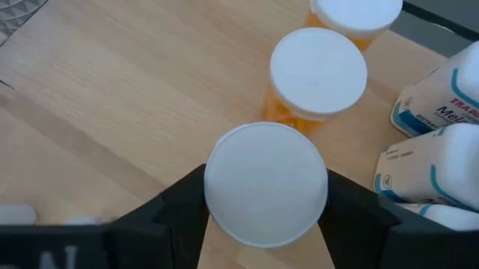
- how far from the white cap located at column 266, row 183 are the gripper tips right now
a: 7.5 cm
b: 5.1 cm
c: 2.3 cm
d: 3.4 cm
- c
